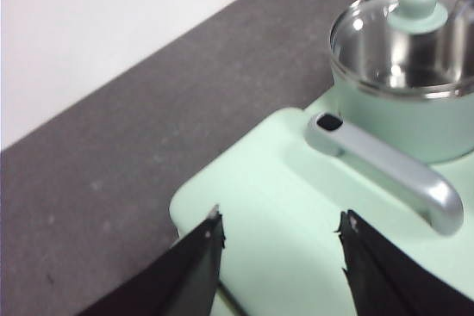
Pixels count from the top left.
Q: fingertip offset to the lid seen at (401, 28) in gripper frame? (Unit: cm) Right 10.0 centimetres / up 3.6 centimetres / forward 22.6 centimetres
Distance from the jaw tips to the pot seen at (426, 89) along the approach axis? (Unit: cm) Approximately 17.8 centimetres
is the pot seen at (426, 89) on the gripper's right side Yes
